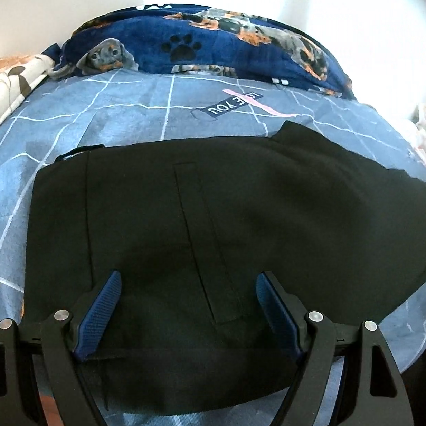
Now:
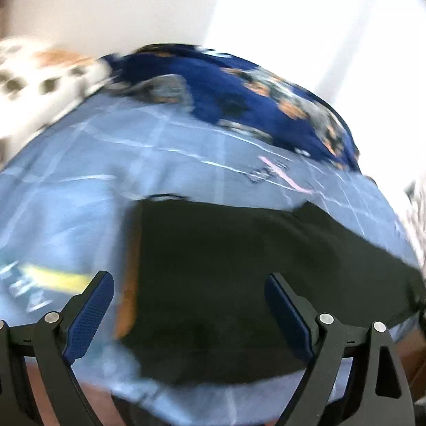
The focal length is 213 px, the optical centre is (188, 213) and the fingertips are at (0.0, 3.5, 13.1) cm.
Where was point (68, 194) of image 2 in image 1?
out of view
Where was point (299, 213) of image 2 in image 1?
[279, 136]
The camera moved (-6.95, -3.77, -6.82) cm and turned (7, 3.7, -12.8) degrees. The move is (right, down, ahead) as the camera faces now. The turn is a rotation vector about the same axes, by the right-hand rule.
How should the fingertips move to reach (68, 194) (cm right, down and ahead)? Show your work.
In image 1: out of view, so can't triangulate
Depth ≈ 21.2 cm
Right of the camera ≈ -13.5 cm
Down from the camera ≈ -2.2 cm
From the fingertips = (right, down, depth) - fingertips = (-13.5, -2.2, 21.2) - (0.0, 3.5, 13.1) = (-13.5, -5.7, 8.1) cm
Between the fingers? no
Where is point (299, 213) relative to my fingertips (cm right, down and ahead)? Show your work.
In image 1: (279, 136)
Lens distortion: too large to triangulate
Depth ≈ 30.8 cm
Right of the camera ≈ 17.8 cm
Down from the camera ≈ -0.1 cm
From the fingertips = (right, down, depth) - fingertips = (17.8, -0.1, 30.8) - (0.0, 3.5, 13.1) = (17.8, -3.6, 17.7) cm
Between the fingers? no
